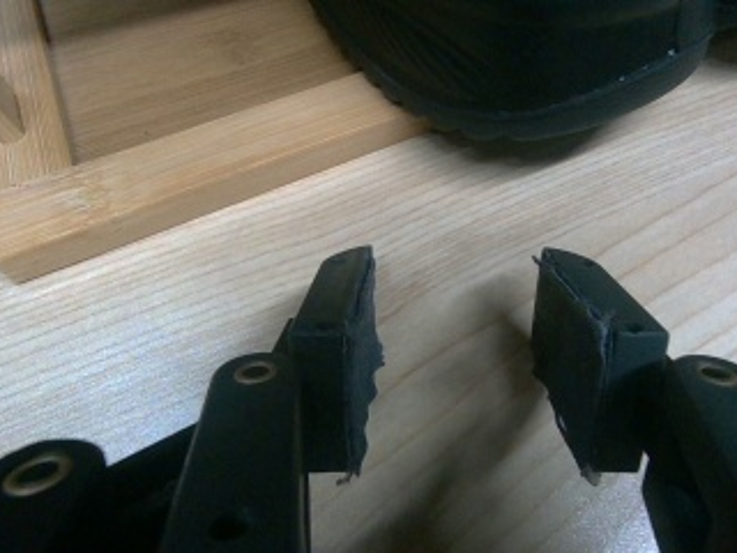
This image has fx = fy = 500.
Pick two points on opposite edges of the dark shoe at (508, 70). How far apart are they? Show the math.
Real size ≈ 7.8 cm
Opposite edges: (362, 70), (692, 70)
Size in the image = 692 - 362 = 330 px
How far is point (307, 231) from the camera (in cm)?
12.4
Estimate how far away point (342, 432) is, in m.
0.072
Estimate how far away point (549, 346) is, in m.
0.087
